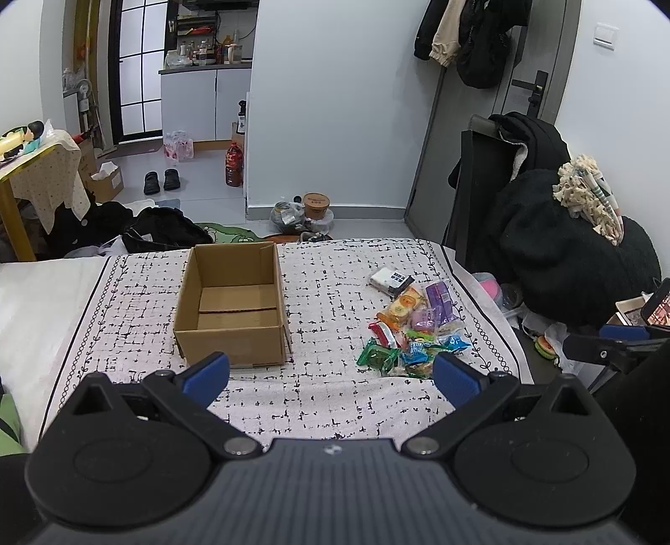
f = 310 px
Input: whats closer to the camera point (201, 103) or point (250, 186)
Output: Pretty sure it's point (250, 186).
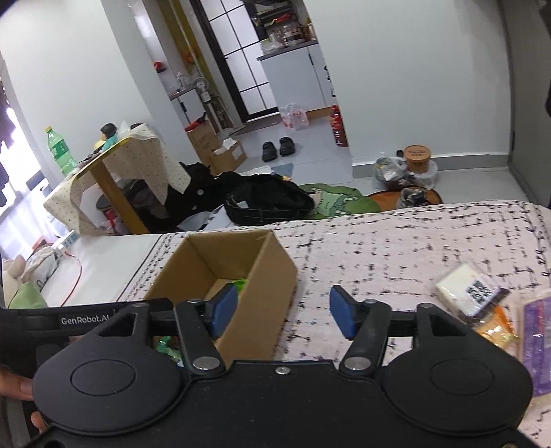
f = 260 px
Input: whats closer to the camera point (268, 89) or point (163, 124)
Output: Pretty sure it's point (163, 124).
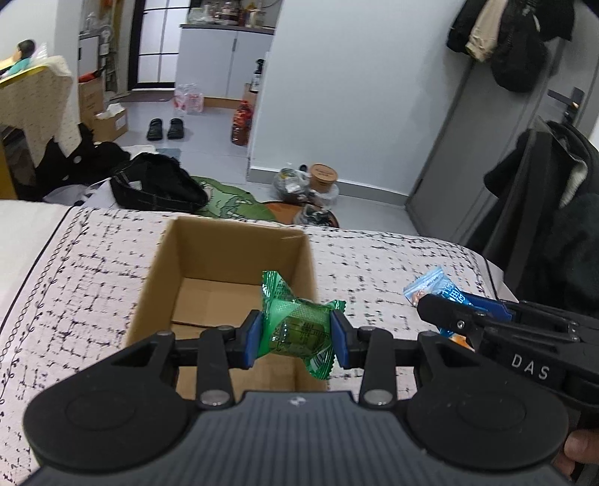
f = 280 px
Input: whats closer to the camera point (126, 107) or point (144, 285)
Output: Pretty sure it's point (144, 285).
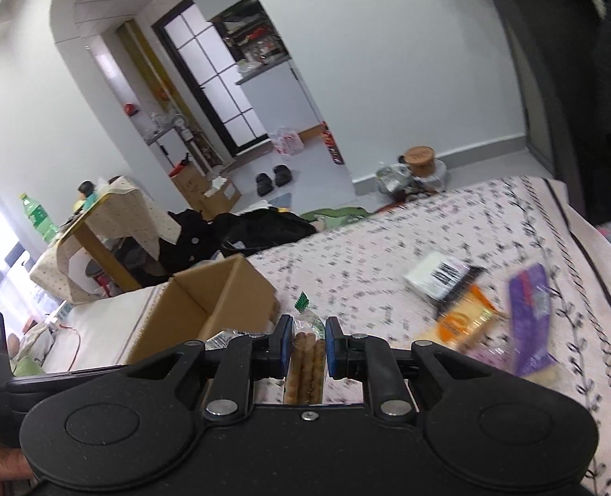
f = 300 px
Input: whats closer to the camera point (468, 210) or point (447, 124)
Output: Pretty sure it's point (468, 210).
